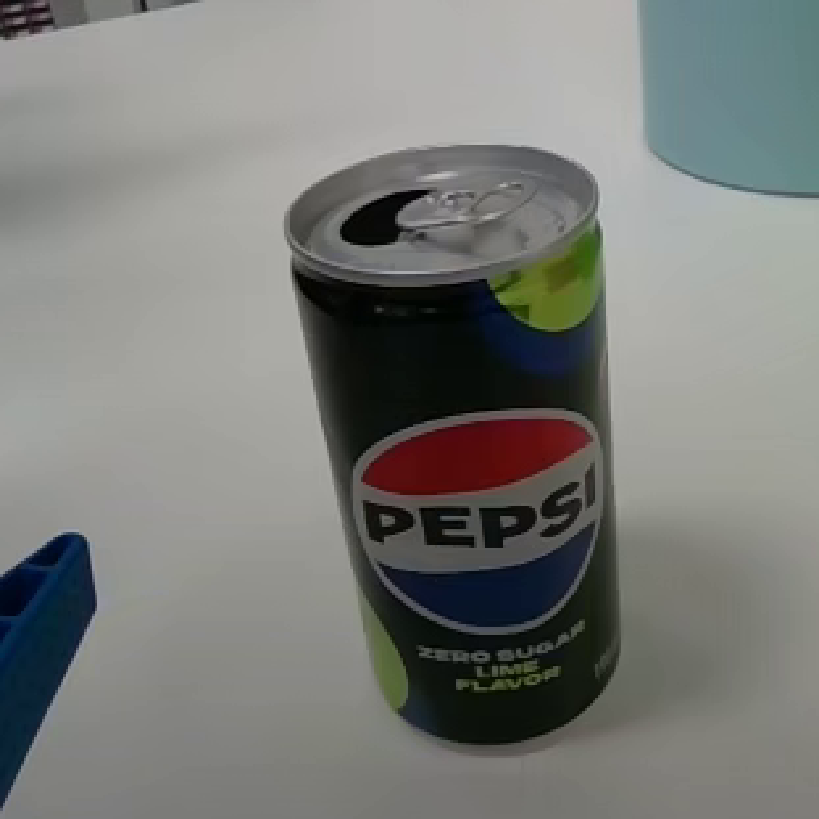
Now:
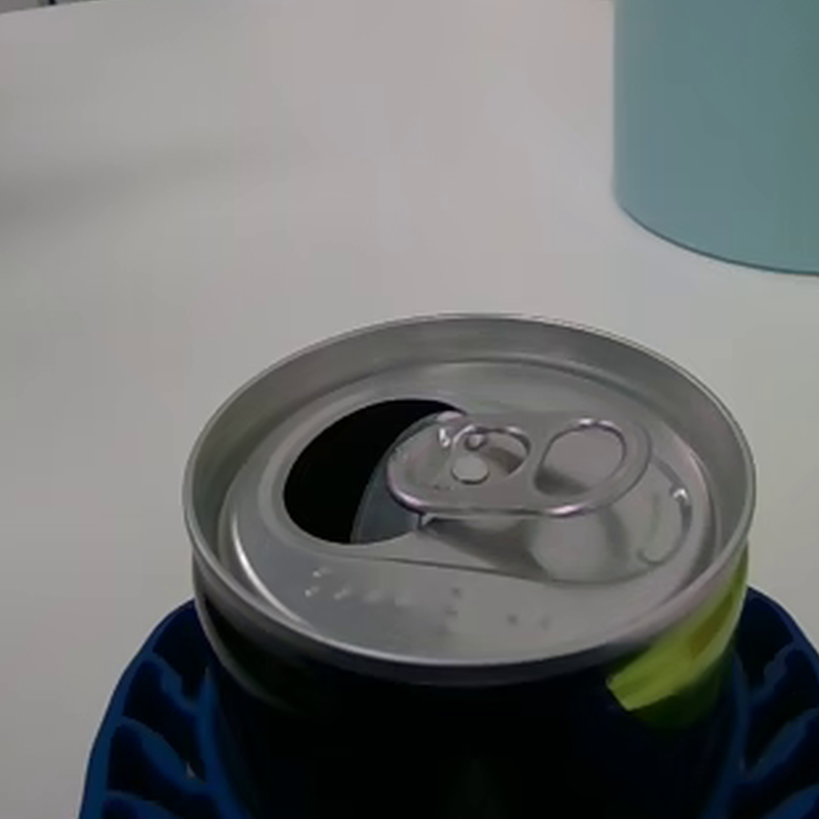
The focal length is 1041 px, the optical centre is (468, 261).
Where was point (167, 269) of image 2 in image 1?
[255, 215]
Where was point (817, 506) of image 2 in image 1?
[793, 369]
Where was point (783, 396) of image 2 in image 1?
[775, 291]
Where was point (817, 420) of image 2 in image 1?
[803, 307]
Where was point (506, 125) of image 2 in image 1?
[554, 90]
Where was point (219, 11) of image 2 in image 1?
[299, 8]
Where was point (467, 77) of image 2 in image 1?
[521, 53]
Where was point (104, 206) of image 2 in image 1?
[201, 170]
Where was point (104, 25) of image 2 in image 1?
[196, 25]
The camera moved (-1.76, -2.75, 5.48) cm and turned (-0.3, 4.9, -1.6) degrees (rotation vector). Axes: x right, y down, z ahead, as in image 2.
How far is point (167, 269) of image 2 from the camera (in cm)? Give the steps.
Match in image 1: (255, 215)
Lens distortion: small
Without the rotation = (255, 215) rotated by (0.3, -4.9, 1.6) degrees = (162, 201)
Parallax in y = 201 - 269 = -68 px
Pixels from centre = 201 - 261 = -60 px
Depth = (focal length · move down - pixels from centre · move ahead) / parallax = (1041 · (-2.75) - (-60) · 5.48) / (-68) = (-2862.75 - (-328.8)) / (-68) = -2533.95 / (-68) = 37.3 cm
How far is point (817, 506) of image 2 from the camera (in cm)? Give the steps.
Match in image 1: (793, 369)
Lens distortion: small
Without the rotation = (793, 369) rotated by (0.3, -4.9, 1.6) degrees = (695, 369)
Parallax in y = 369 - 506 = -137 px
Pixels from centre = 369 - 261 = 108 px
Depth = (focal length · move down - pixels from centre · move ahead) / parallax = (1041 · (-2.75) - 108 · 5.48) / (-137) = (-2862.75 - 591.84) / (-137) = -3454.59 / (-137) = 25.2 cm
